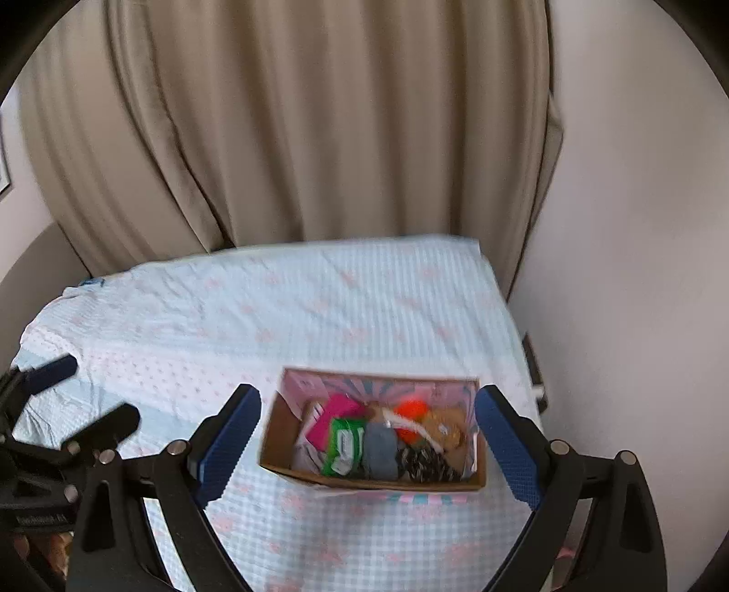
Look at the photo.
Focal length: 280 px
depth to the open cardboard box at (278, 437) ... 377 mm.
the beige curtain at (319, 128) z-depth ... 599 mm.
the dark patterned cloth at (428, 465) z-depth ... 331 mm.
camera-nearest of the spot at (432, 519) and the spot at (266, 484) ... The spot at (432, 519).
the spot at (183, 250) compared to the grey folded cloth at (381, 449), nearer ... The grey folded cloth at (381, 449).
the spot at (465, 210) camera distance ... 764 mm.
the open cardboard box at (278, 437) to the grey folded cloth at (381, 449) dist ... 154 mm.
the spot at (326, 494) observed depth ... 304 mm.
